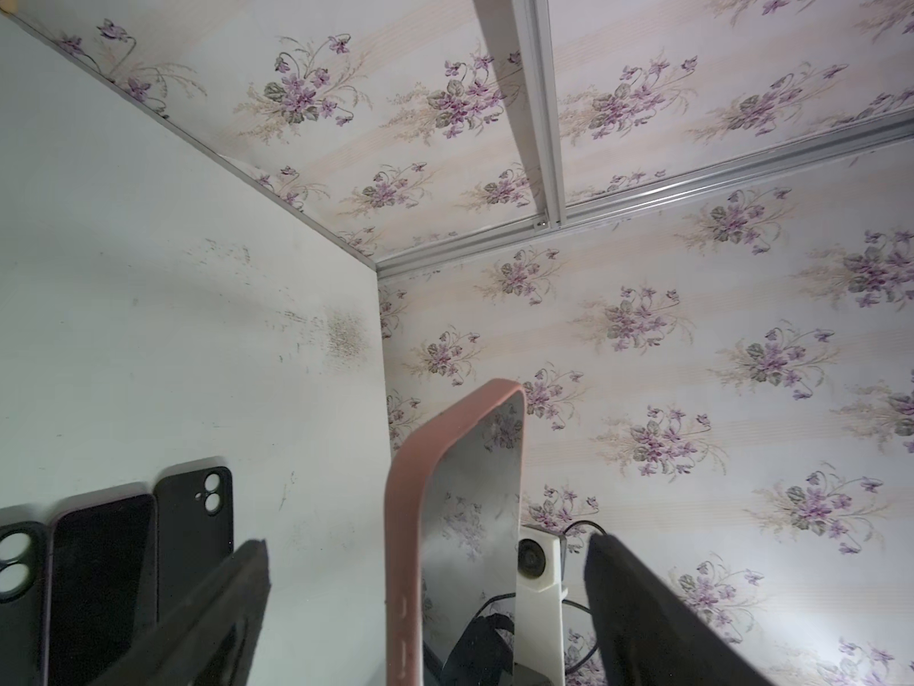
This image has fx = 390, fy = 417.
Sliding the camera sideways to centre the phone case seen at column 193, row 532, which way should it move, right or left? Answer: left
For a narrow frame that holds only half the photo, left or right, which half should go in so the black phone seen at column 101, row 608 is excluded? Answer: right
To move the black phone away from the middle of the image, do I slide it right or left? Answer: left
